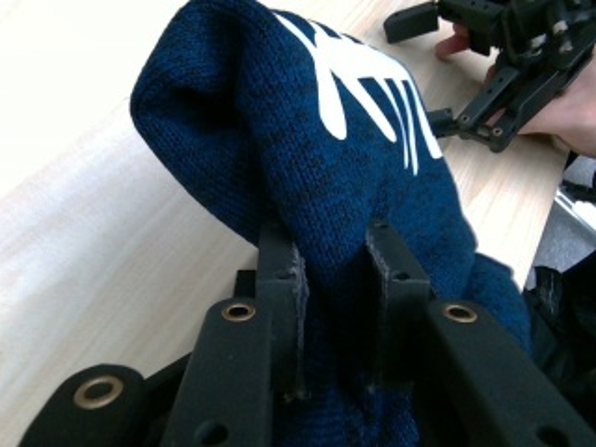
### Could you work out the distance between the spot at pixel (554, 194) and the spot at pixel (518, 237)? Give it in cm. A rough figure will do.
About 7 cm, straight-line.

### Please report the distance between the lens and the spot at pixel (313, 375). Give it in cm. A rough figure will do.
Close to 9 cm.

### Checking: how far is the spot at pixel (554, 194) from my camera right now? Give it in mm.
The depth is 342 mm.

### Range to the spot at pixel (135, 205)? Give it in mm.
217 mm from the camera.

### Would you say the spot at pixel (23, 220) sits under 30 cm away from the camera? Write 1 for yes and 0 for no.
1

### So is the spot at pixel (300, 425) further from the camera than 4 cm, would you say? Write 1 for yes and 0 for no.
1

